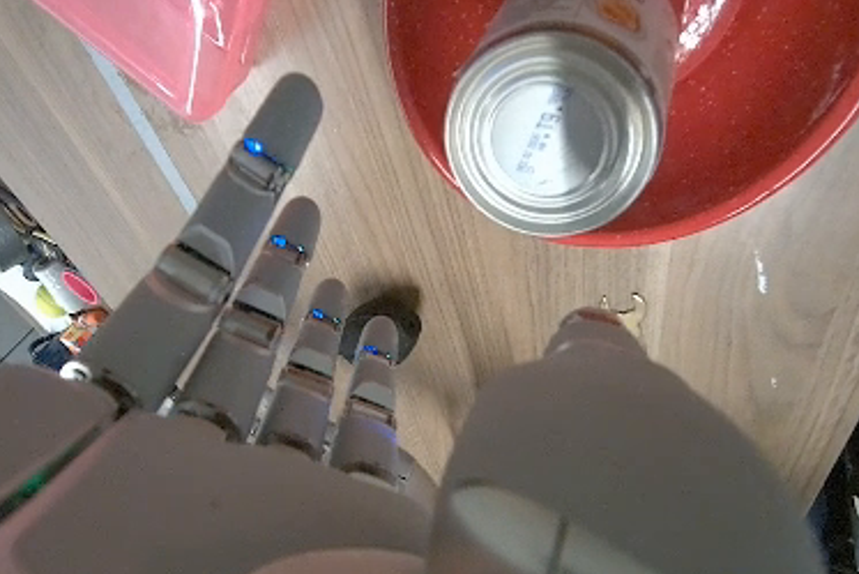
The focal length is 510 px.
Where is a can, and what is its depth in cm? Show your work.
Position in the image: (558, 102)
Opposite edges: (475, 55), (670, 88)
Apparent size = sqrt((670 - 475)^2 + (88 - 55)^2) = 198 px
True size ≈ 5.4 cm
Depth = focal length * true size / apparent size = 510 * 5.4 / 198 = 13.9 cm
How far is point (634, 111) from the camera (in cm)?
13.9
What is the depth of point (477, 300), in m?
0.369
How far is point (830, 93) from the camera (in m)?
0.165
